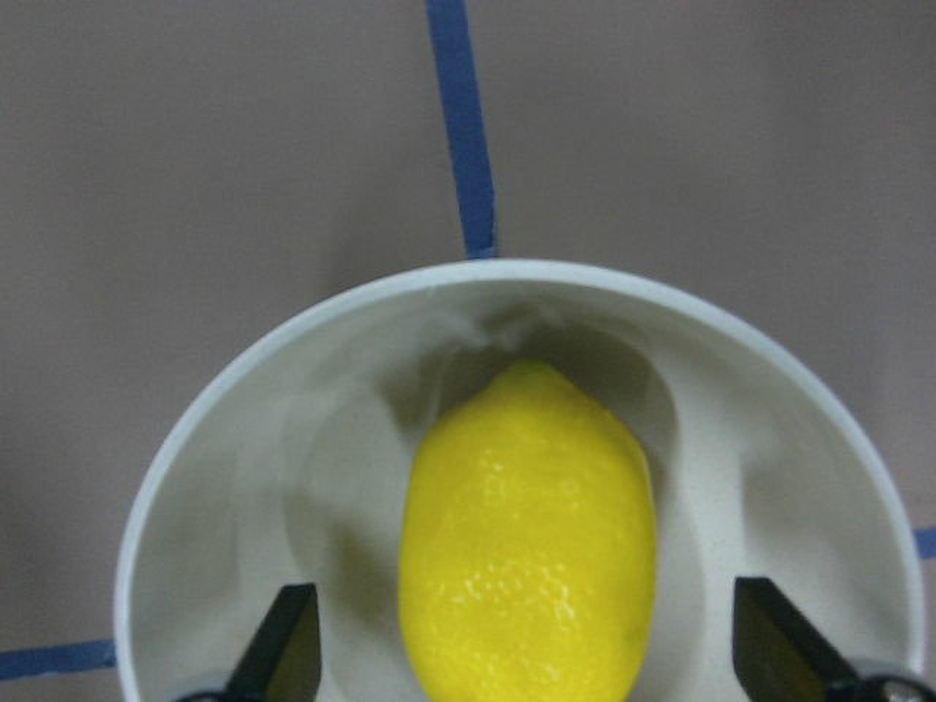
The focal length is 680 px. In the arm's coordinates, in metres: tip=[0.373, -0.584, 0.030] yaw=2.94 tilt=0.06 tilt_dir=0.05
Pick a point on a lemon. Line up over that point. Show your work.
Lemon: at (527, 546)
Going straight down, the gripper lands at: (521, 595)
Offset right in the picture ≈ 0.002 m
Offset up in the picture ≈ 0.021 m
Picture right, in the arm's axes = (cos(yaw), sin(yaw)) = (cos(2.94), sin(2.94)) = (-0.980, 0.200)
Picture up, in the arm's axes = (-sin(yaw), cos(yaw)) = (-0.200, -0.980)
Move = offset right × picture right + offset up × picture up = 0.002 × (-0.980, 0.200) + 0.021 × (-0.200, -0.980) = (-0.006, -0.020) m
Goal = tip + move = (0.373, -0.584) + (-0.006, -0.020) = (0.367, -0.604) m
Distance to move = √((-0.006)² + (-0.020)²) = 0.021 m
Lined up to begin with (within 0.02 m)? 0.021 ≥ 0.02, so no
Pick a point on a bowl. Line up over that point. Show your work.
Bowl: at (221, 483)
Going straight down, the gripper lands at: (521, 595)
Offset right in the picture ≈ -0.062 m
Offset up in the picture ≈ 0.033 m
Picture right, in the arm's axes = (cos(yaw), sin(yaw)) = (cos(2.94), sin(2.94)) = (-0.980, 0.200)
Picture up, in the arm's axes = (-sin(yaw), cos(yaw)) = (-0.200, -0.980)
Move = offset right × picture right + offset up × picture up = -0.062 × (-0.980, 0.200) + 0.033 × (-0.200, -0.980) = (0.054, -0.045) m
Goal = tip + move = (0.373, -0.584) + (0.054, -0.045) = (0.427, -0.629) m
Distance to move = √(0.054² + (-0.045)²) = 0.070 m
Lined up to begin with (within 0.02 m)? 0.070 ≥ 0.02, so no
